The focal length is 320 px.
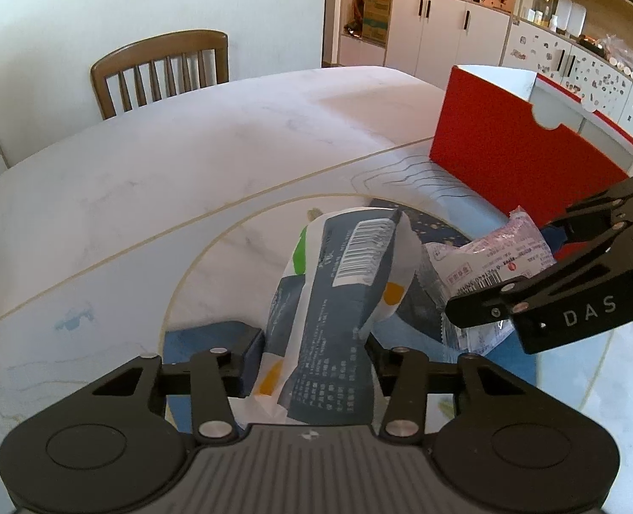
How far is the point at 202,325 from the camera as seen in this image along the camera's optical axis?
170mm

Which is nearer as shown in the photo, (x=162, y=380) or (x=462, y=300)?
(x=162, y=380)

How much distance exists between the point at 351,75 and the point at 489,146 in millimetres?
320

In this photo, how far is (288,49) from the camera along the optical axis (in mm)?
995

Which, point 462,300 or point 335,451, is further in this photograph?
point 462,300

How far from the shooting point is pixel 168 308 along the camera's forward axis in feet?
0.586

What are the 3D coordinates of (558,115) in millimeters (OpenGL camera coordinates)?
(371, 214, -343)

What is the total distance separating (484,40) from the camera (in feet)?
4.654

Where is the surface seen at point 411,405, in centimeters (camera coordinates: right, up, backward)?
(2.3, -3.5, -6.7)

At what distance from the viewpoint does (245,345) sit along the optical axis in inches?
4.21

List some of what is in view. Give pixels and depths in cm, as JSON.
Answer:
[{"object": "white marble table", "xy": [185, 155], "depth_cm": 28.6}, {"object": "red open-topped box", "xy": [521, 155], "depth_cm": 21.8}, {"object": "wooden chair", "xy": [164, 70], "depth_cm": 81.1}, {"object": "grey-and-white snack bag", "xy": [338, 316], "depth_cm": 10.8}]

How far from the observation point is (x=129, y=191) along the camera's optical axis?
9.80 inches

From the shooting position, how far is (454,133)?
0.265 metres

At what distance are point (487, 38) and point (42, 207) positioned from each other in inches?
86.02

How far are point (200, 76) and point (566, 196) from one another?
1006 mm

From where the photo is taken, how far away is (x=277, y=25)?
35.43 inches

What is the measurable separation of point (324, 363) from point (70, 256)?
0.737 ft
